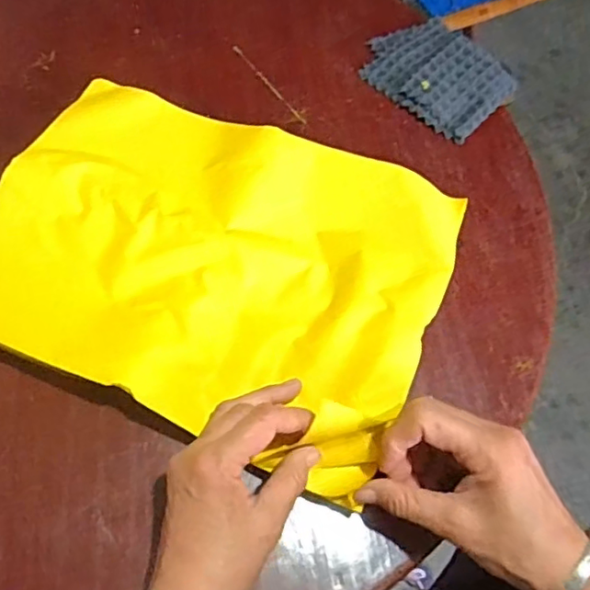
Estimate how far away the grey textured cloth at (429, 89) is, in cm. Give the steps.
Edge pixels: (371, 39), (486, 119)
Physical span ≈ 14.0 cm
Apparent span = √((486 − 371)² + (119 − 39)²) = 140 px
Focal length ≈ 570 px
Distance from the camera = focal length × physical span / apparent span = 570 × 14.0 / 140 = 57.0 cm
